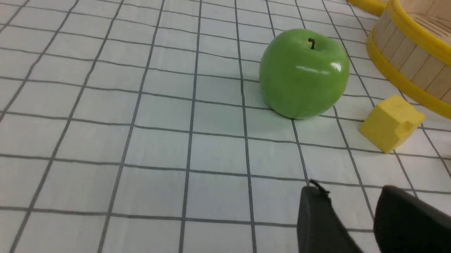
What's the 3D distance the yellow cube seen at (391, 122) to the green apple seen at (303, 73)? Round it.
10 centimetres
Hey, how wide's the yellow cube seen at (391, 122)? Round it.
4 centimetres
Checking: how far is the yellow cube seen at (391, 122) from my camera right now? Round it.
29 centimetres
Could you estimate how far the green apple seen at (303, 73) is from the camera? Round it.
26 centimetres
